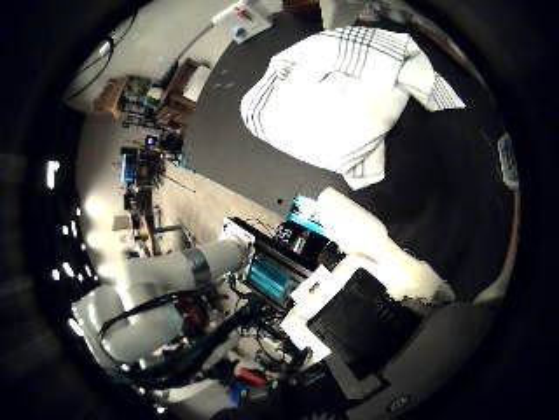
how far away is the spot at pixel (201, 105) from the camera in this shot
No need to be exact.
38 centimeters
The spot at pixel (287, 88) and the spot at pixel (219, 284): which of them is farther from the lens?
the spot at pixel (219, 284)
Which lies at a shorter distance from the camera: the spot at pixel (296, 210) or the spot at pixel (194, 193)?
the spot at pixel (296, 210)
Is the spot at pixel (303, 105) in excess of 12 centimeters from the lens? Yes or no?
yes
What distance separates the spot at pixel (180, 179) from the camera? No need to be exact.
216 centimeters
